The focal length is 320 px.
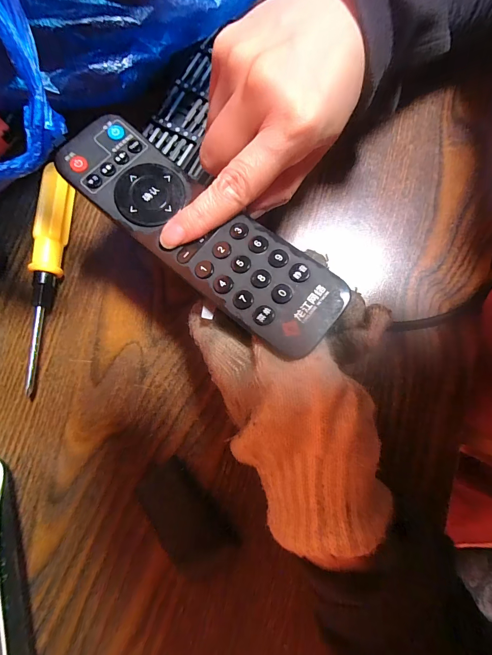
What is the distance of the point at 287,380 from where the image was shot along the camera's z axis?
5.15 inches

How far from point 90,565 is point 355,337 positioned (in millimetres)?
209

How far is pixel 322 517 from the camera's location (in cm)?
12.4

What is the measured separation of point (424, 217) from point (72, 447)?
0.295 m

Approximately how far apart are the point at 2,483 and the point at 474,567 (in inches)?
20.73

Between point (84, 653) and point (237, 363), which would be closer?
point (237, 363)

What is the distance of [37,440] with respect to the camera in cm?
21.1

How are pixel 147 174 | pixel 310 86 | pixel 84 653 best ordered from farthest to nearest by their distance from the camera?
pixel 84 653, pixel 147 174, pixel 310 86

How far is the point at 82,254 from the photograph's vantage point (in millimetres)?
233

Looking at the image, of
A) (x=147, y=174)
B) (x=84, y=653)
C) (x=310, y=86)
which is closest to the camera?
(x=310, y=86)

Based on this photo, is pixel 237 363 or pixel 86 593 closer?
pixel 237 363

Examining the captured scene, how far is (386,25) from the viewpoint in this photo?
146 mm

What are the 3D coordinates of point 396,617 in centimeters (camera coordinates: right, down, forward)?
(9.0, 17.3, 19.2)

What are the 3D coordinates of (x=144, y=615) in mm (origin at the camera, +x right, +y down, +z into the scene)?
(-60, 171, 190)

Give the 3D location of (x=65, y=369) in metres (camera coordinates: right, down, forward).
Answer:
(-0.123, 0.029, 0.218)

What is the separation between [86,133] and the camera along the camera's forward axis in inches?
6.40

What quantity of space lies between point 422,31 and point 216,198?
128mm

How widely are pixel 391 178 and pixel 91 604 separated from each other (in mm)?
349

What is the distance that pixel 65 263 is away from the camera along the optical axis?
231 millimetres

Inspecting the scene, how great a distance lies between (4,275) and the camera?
228mm

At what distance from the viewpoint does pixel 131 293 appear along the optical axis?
0.228m

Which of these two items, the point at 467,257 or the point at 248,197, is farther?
the point at 467,257

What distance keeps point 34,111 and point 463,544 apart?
50.6 cm
